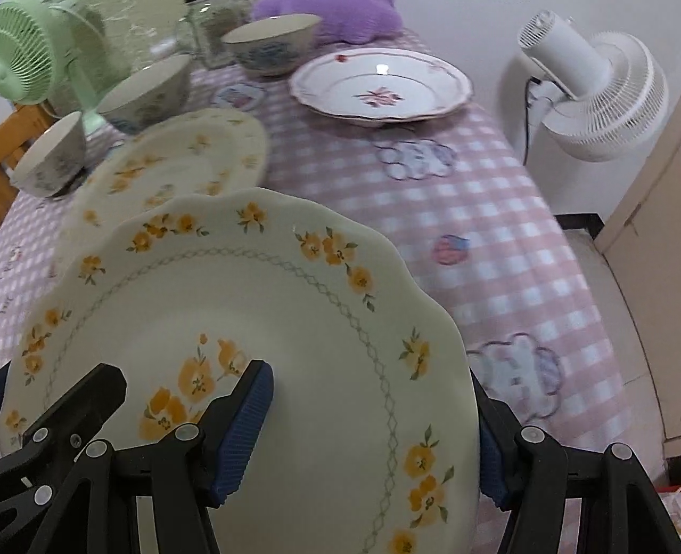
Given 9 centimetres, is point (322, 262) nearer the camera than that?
no

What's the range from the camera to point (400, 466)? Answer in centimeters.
8.8

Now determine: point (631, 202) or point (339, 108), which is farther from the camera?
point (631, 202)

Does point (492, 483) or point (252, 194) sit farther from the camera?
point (252, 194)

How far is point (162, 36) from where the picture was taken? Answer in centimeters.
41.3

